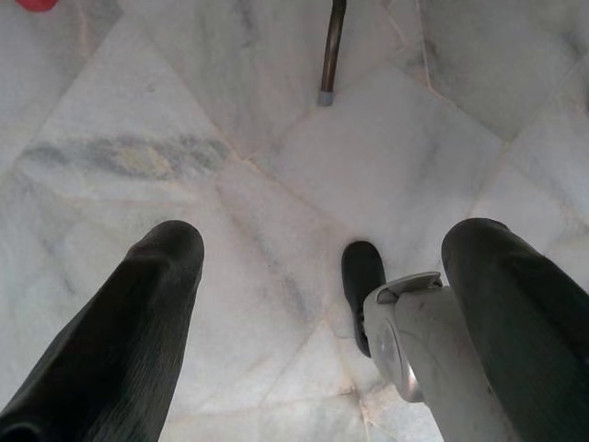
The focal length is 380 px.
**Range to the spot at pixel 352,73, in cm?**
60.9 cm.

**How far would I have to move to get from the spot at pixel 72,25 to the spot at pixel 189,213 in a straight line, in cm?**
About 38.8 cm, straight-line.

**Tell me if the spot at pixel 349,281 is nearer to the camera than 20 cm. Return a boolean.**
False

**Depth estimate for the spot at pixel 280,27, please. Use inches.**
It's about 24.3 in away.

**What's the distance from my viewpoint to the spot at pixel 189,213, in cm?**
About 61.8 cm.

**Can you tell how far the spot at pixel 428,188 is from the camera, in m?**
0.602 m from the camera.

